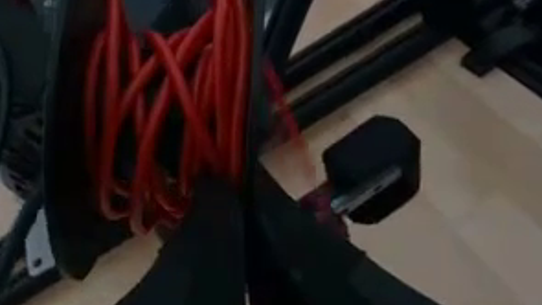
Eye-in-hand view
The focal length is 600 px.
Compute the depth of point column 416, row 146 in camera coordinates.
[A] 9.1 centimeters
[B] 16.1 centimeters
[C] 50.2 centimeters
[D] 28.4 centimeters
D
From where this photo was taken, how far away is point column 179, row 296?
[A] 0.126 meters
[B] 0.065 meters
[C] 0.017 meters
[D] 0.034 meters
B
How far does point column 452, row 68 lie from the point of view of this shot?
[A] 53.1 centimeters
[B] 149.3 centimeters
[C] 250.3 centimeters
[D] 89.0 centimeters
A
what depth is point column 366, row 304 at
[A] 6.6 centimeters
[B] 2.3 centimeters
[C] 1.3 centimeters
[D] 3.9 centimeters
A
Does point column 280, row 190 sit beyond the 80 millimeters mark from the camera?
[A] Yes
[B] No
A
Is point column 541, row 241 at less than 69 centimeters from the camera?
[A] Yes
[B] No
A
